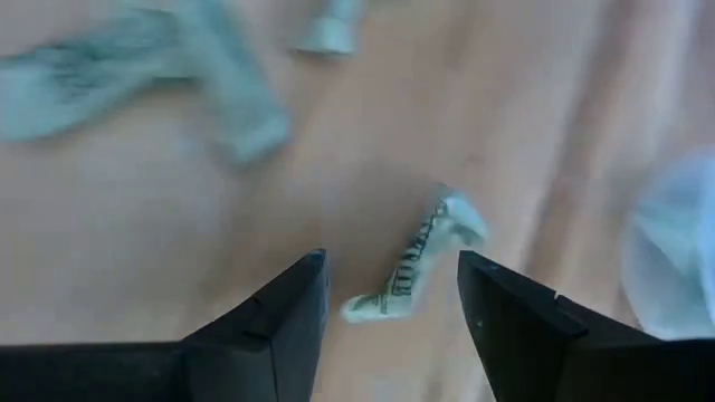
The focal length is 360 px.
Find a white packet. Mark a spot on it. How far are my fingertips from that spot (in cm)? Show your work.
Where the fingertips would meet: at (396, 264), depth ~ 10.9 cm
White packet: at (453, 228), depth ~ 12.3 cm
Ahead = object depth - fingertip depth = 12.3 - 10.9 = 1.4 cm
Right of the fingertips ~ 2.1 cm
Down from the fingertips ~ -1.0 cm
Distance = sqrt(ahead**2 + right**2 + down**2) = sqrt(1.4**2 + 2.1**2 + (-1.0)**2) = 2.7 cm
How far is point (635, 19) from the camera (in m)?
0.161
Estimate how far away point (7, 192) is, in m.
0.094
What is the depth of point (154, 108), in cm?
10.6
